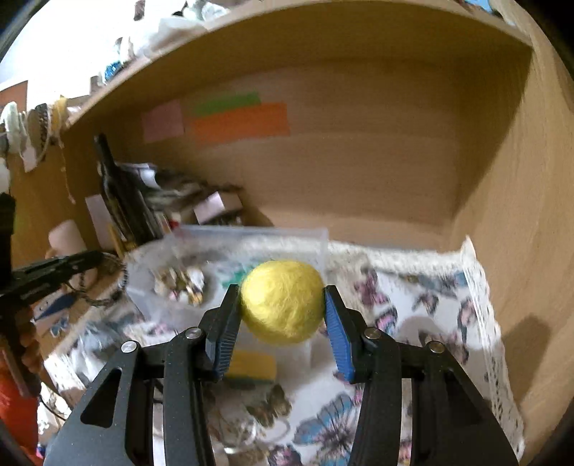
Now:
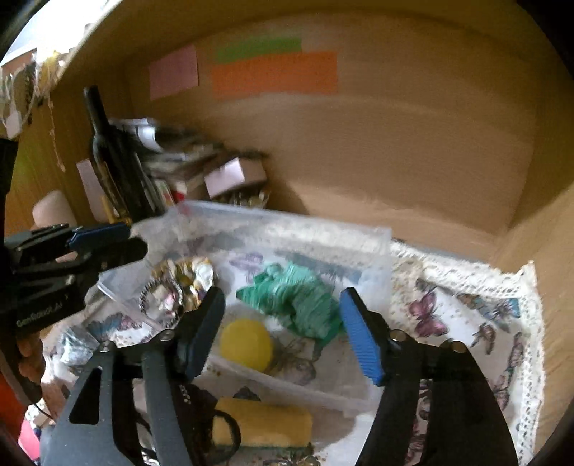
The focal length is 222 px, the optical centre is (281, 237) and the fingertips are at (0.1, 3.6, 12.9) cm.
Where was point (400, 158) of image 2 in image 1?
[342, 176]
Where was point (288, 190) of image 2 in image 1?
[260, 215]
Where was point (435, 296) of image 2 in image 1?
[377, 278]
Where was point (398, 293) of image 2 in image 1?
[346, 280]
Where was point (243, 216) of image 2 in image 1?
[225, 235]
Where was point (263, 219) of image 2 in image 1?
[240, 237]
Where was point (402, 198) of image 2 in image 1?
[349, 207]
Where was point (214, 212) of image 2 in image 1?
[202, 232]
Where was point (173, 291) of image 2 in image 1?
[174, 290]
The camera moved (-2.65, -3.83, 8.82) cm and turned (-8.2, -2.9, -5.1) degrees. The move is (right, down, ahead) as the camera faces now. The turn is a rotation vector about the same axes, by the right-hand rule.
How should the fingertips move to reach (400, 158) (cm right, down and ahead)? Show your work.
In image 1: (342, 176)
Lens distortion: too large to triangulate
Depth: about 25.9 cm
Right of the camera: about 16.3 cm
Down from the camera: about -10.9 cm
Offset = (right, down, depth) - fingertips = (16.3, -10.9, 25.9) - (0.1, 3.6, 12.9) = (16.2, -14.5, 13.0) cm
Is that point where the fingertips would close? no
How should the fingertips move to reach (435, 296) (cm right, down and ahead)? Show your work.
In image 1: (377, 278)
Lens distortion: too large to triangulate
Depth: about 19.5 cm
Right of the camera: about 17.0 cm
Down from the camera: about 6.6 cm
Offset = (right, down, depth) - fingertips = (17.0, 6.6, 19.5) - (0.1, 3.6, 12.9) = (16.9, 3.0, 6.6) cm
Is that point where the fingertips would close? no
